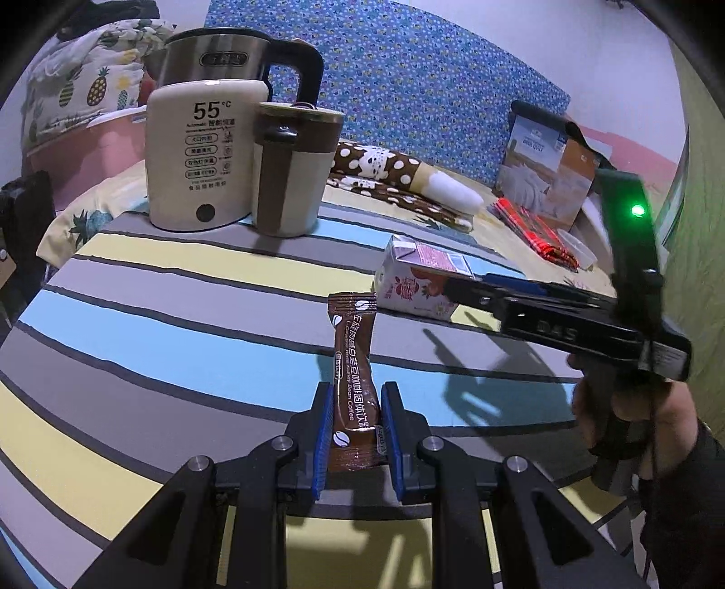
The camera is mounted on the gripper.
The camera is separated from point x=386, y=171 by 619 mm.
The estimated depth of the brown coffee sachet at x=355, y=378 from the camera is 121 mm.
From the lens, point x=328, y=269 is about 249 mm away.
The striped worktop at x=181, y=354 appears at a camera distance of 147 mm.
In the real scene, the striped worktop at x=181, y=354 and point x=368, y=334 are separated by 116 mm, point to point.
Along the camera's viewing axis, point x=176, y=129 is 166 mm out.
Along the camera's viewing axis, point x=244, y=450 is 121 mm out.
